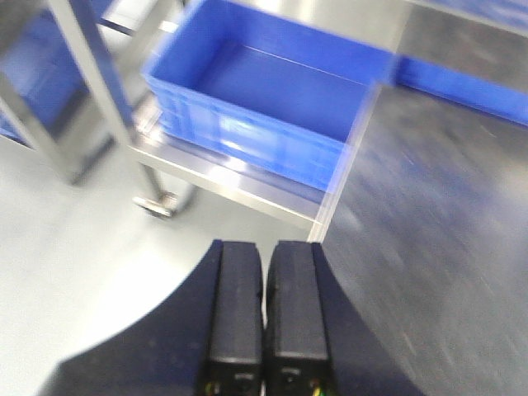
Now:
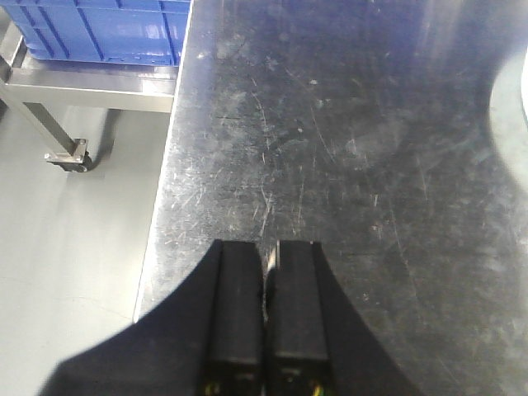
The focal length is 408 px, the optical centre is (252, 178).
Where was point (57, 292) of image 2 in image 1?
[103, 325]
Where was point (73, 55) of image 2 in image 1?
[196, 140]
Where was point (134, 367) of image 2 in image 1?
on the gripper
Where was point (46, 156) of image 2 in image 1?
[135, 198]
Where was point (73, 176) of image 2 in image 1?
[152, 220]
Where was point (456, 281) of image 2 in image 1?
out of view
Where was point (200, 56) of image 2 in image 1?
hidden
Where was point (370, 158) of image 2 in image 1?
out of view
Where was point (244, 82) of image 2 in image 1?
hidden
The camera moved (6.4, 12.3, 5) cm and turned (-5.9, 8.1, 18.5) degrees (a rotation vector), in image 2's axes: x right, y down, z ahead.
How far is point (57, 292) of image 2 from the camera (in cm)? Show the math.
In image 1: (103, 325)
Lens distortion: small
Without the rotation = (103, 325) rotated by (5.9, -8.1, -18.5) degrees = (92, 335)
Shift in y = 335 - 292 = 43 px
Pixels from centre = 335 - 178 = 157 px
Depth = (focal length * move down - pixels from centre * move ahead) / shift = (408 * 12.3 - 157 * 5) / 43 = (5018.4 - 785) / 43 = 4233.4 / 43 = 98.5 cm
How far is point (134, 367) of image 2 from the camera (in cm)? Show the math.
In image 1: it moves with the camera, so can't triangulate
Depth: about 6.3 cm
